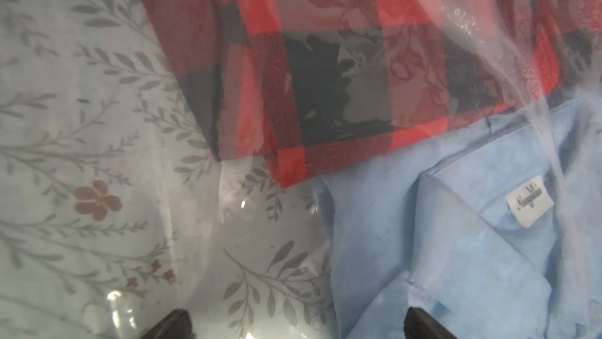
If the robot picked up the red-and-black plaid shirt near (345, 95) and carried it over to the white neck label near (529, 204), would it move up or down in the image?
down
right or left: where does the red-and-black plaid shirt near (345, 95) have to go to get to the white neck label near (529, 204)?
right
